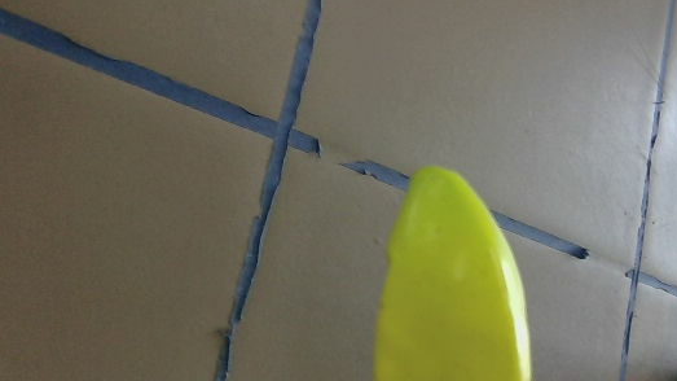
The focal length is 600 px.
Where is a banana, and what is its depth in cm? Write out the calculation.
Position in the image: (453, 377)
Edges: (376, 337), (528, 328)
Size in the image = sqrt((528 - 376)**2 + (337 - 328)**2) = 152 px
Physical size ~ 3.3 cm
Distance = focal length * physical size / size in the image = 600 * 3.3 / 152 = 13.0 cm
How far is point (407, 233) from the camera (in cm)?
13.6
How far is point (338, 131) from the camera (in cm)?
35.9
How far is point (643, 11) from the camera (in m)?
0.599
